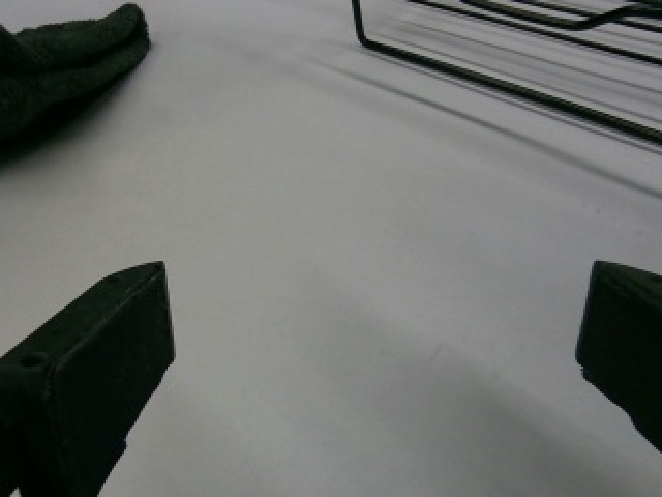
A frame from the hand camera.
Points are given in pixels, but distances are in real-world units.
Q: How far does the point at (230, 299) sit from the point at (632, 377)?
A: approx. 12.7 cm
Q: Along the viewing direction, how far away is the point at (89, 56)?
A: approx. 25.6 cm
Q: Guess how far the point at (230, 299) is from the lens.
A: approx. 16.8 cm
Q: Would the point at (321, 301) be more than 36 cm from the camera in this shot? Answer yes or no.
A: no
